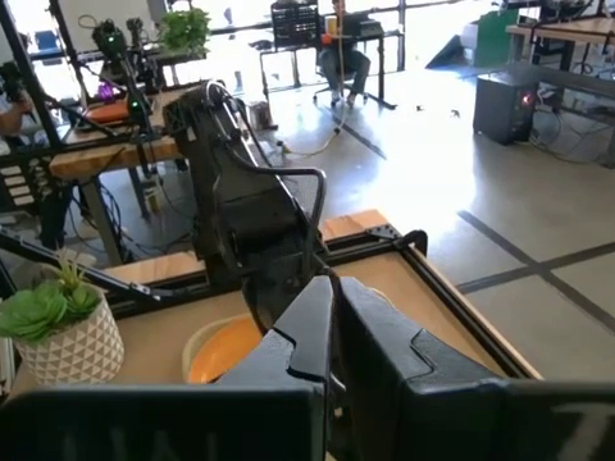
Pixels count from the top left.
Give me the range from the camera to point (428, 337).
A. 0.07 metres
B. 0.05 metres

A

Quick check: how far is point (451, 278) from point (442, 329)?
A. 0.90 metres
B. 1.66 metres
C. 5.66 metres
D. 3.07 metres

B

If I'm looking through this camera, how far away is point (113, 237)?
A. 2.53 metres
B. 1.79 metres

B

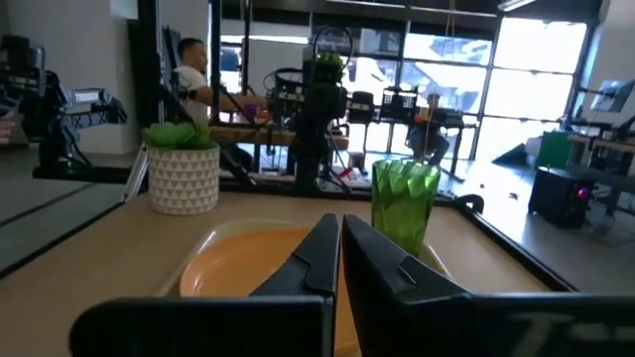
Give me the range from the camera to point (537, 36).
A. 12.78 metres
B. 7.65 metres
C. 21.34 metres
D. 4.58 metres

D

Quick check: how far is point (582, 243) from point (485, 150)?
A. 1.12 metres
B. 2.27 metres

B

If I'm looking through this camera, how far away is point (499, 122)?
A. 4.91 metres
B. 10.31 metres
C. 21.61 metres

A

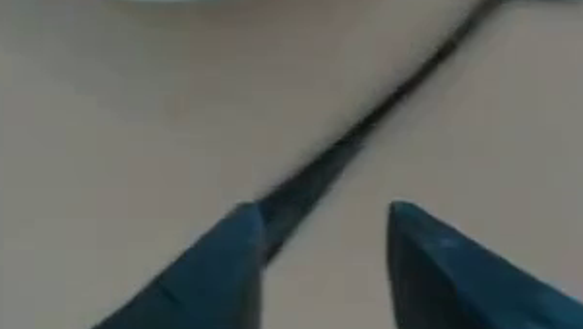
Give me the range from the camera to point (152, 53).
A. 0.04 metres
B. 0.09 metres
C. 0.02 metres
D. 0.18 metres

D

Quick check: how far is point (93, 55) from point (210, 314)?
A. 0.14 metres
B. 0.30 metres

A

If I'm looking through this camera, how far away is point (88, 41)?
A. 0.32 metres
B. 0.11 metres
C. 0.19 metres

C

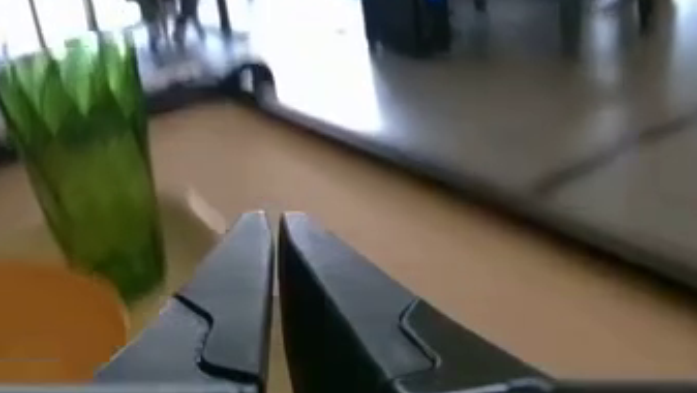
Give me the range from the camera to point (358, 346).
A. 0.14 metres
B. 0.07 metres

B

Quick check: how far is point (553, 234) from point (334, 195)?
A. 0.08 metres
B. 0.11 metres
C. 0.17 metres

C

If I'm looking through this camera, how far away is point (96, 344)?
A. 0.82 metres
B. 1.24 metres
C. 0.36 metres
D. 0.54 metres

C

